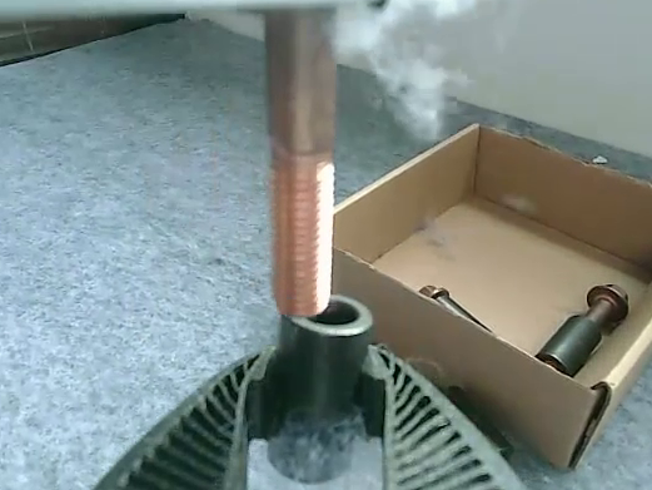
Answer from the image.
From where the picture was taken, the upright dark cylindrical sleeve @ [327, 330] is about 0.099 m away.
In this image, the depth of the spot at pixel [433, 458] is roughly 0.087 m.
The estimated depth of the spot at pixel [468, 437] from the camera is 0.090 m.
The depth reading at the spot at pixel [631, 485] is 0.215 m.
